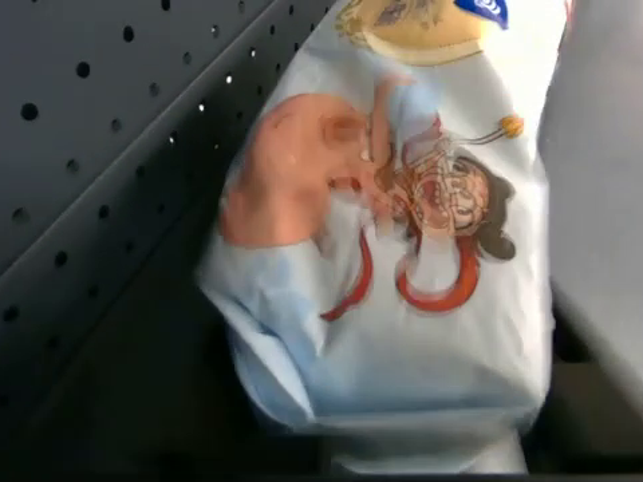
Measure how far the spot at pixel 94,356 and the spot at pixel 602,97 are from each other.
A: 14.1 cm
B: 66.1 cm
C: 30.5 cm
C: 30.5 cm
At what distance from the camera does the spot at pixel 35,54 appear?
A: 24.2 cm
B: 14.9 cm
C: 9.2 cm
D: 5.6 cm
B: 14.9 cm
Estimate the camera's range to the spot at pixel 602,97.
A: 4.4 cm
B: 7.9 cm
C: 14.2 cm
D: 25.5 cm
D: 25.5 cm
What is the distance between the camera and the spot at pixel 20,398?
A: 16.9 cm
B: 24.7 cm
A: 16.9 cm
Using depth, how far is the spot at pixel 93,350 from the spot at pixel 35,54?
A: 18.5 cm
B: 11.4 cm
B: 11.4 cm
